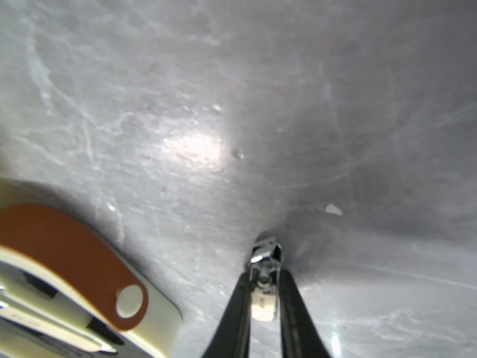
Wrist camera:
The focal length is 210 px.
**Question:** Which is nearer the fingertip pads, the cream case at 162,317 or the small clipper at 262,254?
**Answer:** The small clipper.

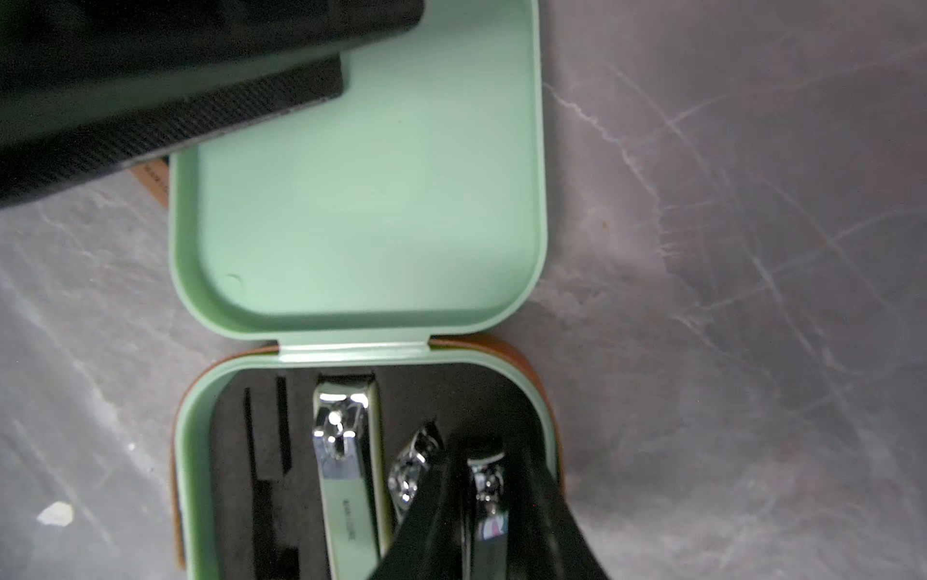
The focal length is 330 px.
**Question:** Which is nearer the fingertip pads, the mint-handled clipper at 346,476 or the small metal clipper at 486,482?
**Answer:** The small metal clipper.

